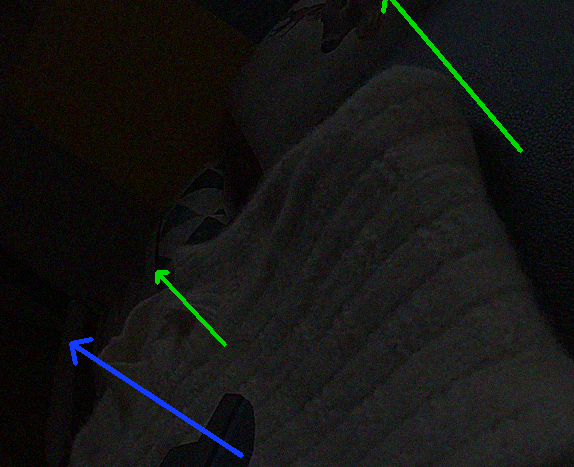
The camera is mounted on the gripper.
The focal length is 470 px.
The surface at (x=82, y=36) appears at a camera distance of 73.3cm.
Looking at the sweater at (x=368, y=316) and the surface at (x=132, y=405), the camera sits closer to the sweater at (x=368, y=316).
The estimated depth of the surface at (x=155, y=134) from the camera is 82.8cm.
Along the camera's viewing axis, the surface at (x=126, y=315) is 77.3cm out.
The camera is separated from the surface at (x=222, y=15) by 70.7cm.
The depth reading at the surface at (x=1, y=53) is 92.5cm.
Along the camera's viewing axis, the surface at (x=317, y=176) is 16.8cm out.
